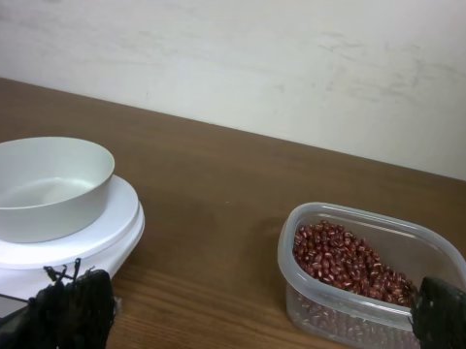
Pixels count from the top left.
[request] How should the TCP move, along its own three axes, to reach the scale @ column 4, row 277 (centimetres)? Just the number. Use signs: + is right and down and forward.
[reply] [-20.7, 10.5, 11.5]
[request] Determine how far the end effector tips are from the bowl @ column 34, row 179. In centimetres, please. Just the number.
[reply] 32.5
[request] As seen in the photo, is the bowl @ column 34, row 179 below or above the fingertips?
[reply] above
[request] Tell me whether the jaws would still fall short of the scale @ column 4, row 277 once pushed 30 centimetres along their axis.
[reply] no
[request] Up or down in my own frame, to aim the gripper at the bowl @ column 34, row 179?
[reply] down
